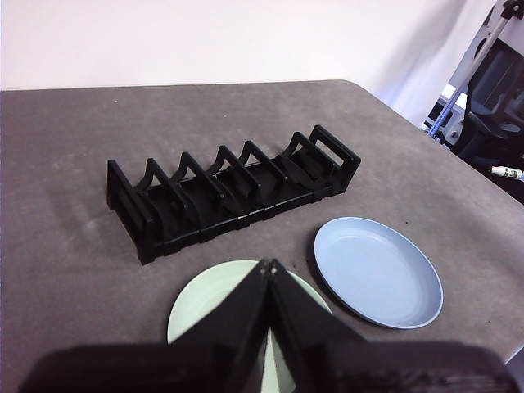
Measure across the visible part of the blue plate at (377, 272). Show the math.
Physical size: about 19.8 cm
Edges: (328, 223), (428, 323)
Apparent size = sqrt((428 - 328)^2 + (323 - 223)^2) = 141 px
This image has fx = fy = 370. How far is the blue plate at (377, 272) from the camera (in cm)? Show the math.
Distance from the camera = focal length * physical size / apparent size = 370 * 19.8 / 141 = 52.0 cm
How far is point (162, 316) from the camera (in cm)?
42.3
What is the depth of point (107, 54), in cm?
71.3
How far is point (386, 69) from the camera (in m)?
1.291
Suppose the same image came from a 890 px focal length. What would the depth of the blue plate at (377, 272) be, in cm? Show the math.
Distance from the camera = focal length * physical size / apparent size = 890 * 19.8 / 141 = 125.0 cm
